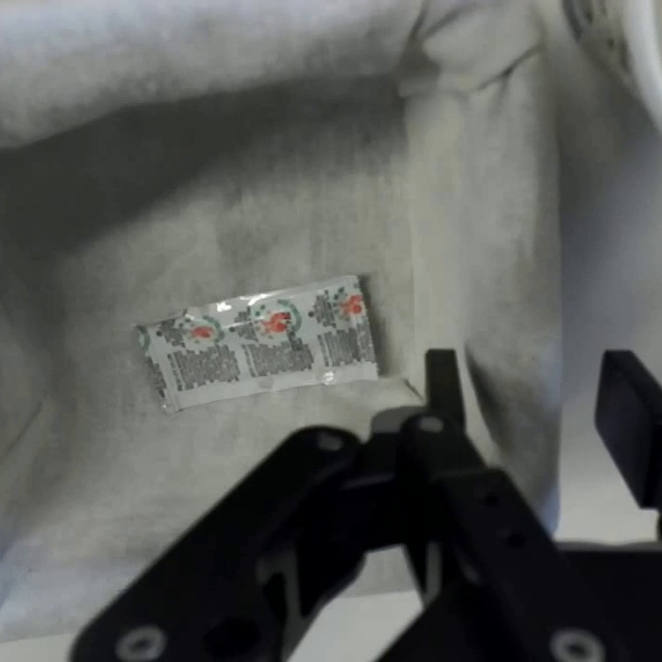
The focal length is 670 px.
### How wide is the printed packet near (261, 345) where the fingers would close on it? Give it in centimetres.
Just about 3.4 centimetres.

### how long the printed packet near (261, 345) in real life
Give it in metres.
0.073 metres or so.

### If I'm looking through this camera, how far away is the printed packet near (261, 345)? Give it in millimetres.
That's 218 millimetres.

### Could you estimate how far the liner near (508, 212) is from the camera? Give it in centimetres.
I'd estimate 13.2 centimetres.

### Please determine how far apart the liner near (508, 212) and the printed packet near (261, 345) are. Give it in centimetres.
About 11.2 centimetres.

